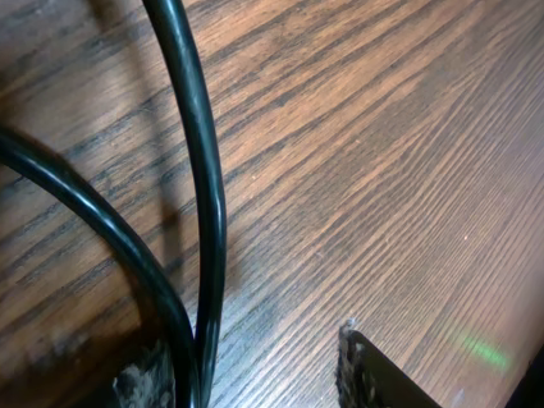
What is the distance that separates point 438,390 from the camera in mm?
222

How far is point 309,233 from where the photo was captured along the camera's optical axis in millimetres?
117

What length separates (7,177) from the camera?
0.212ft

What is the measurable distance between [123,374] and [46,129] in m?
0.042

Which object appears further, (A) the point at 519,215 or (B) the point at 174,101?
(A) the point at 519,215

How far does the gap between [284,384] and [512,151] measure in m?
0.148

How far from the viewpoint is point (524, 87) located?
0.182 metres

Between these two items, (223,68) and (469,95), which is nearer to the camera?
(223,68)

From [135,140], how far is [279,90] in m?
0.036

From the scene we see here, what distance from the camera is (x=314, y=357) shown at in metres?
0.136

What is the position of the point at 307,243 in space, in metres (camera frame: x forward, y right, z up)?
(0.117, 0.010, -0.011)

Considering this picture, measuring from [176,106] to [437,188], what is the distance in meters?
0.112

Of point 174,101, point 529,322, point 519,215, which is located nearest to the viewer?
point 174,101

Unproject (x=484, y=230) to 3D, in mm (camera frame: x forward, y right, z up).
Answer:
(199, 101, -13)

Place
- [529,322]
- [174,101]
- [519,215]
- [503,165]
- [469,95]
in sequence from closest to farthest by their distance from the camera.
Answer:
[174,101], [469,95], [503,165], [519,215], [529,322]

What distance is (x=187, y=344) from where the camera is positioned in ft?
0.303

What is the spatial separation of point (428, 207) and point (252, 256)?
8.2 cm

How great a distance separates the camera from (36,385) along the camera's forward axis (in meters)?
0.077

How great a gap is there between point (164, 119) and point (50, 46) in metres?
0.023

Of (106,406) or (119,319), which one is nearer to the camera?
(106,406)

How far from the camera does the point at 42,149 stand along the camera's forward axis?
0.220 ft

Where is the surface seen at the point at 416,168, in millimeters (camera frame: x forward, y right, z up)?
(143, 49, 12)

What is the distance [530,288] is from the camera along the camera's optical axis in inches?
11.03
